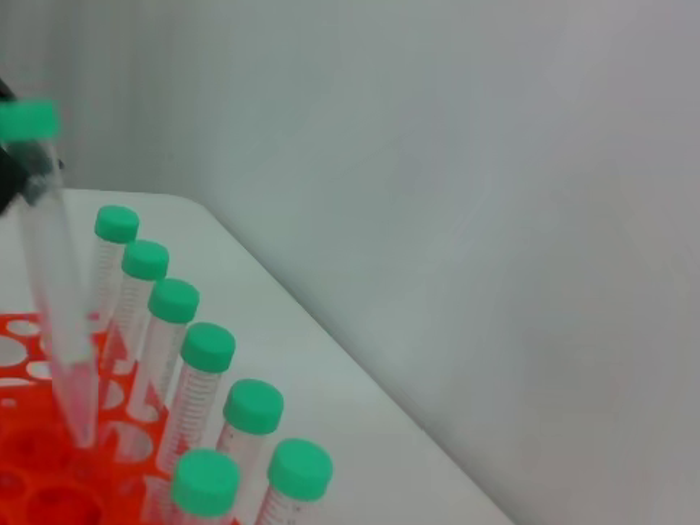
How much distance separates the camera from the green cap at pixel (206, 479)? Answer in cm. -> 26.1
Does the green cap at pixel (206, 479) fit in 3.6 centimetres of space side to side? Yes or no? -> Yes
